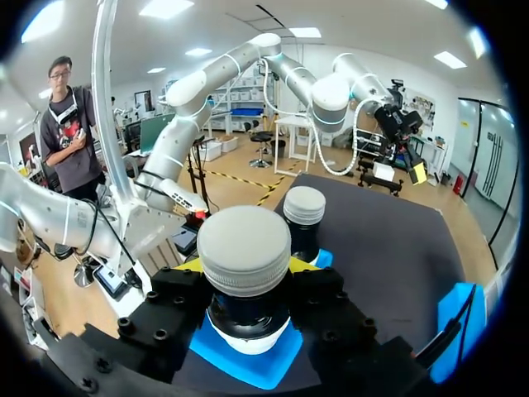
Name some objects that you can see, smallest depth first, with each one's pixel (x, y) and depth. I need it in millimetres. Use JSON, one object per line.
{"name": "white storage box", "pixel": [382, 171], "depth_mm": 1964}
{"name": "white table", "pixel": [292, 122], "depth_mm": 2035}
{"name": "black stool", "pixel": [263, 138], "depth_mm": 2466}
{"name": "white storage box", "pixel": [210, 150], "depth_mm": 2818}
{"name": "white storage box", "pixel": [231, 145], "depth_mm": 3227}
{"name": "white storage box", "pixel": [302, 141], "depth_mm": 3395}
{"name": "white table", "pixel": [228, 124], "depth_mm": 3552}
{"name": "white storage box", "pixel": [326, 140], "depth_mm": 3678}
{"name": "white storage box", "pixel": [257, 95], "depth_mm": 3846}
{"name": "white storage box", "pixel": [235, 125], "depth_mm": 4442}

